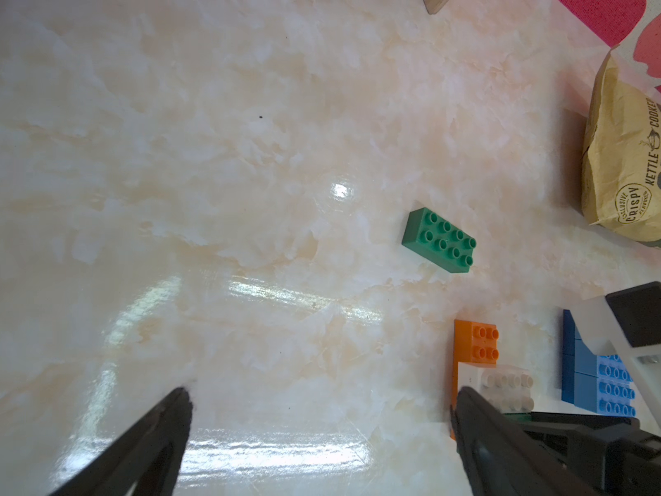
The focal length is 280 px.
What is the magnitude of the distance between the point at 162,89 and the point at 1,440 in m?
0.20

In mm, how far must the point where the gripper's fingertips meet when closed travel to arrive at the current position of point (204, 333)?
113

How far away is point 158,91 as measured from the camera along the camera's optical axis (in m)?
0.18

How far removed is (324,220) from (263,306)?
0.08 metres

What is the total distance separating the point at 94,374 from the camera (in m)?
0.15

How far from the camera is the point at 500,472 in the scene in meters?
0.08

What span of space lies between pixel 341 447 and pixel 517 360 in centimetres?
20.7

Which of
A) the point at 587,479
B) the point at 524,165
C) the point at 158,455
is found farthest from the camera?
the point at 524,165

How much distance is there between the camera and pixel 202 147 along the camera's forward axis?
0.19 m

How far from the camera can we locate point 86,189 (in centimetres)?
15.9

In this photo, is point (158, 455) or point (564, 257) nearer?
point (158, 455)

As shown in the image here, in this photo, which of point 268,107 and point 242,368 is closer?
point 242,368

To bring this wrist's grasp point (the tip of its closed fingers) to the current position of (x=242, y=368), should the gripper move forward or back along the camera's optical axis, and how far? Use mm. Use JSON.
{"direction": "forward", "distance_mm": 88}

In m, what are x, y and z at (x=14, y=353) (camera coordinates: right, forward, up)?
(-0.162, 0.140, -0.050)

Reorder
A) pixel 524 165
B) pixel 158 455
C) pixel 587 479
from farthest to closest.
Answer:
pixel 524 165
pixel 587 479
pixel 158 455

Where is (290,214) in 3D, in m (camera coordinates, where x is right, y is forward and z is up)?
(-0.030, 0.209, 0.024)

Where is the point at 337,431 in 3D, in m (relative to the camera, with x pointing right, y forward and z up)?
(0.005, 0.207, -0.126)

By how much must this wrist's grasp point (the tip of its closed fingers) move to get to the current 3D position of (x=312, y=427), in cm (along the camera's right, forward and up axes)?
(-1.1, 10.3, -7.0)

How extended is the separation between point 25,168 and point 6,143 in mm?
15

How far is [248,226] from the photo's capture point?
7.68 inches

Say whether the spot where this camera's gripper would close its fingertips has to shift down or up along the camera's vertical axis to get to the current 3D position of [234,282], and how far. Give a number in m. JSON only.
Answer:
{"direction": "up", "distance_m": 0.027}

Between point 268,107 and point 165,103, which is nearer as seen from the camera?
point 165,103

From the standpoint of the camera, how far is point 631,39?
48.7 cm

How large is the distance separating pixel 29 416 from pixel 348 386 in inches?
7.24

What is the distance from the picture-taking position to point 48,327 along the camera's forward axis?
0.15 metres

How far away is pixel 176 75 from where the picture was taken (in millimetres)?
185

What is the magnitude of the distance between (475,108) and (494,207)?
10.7 cm
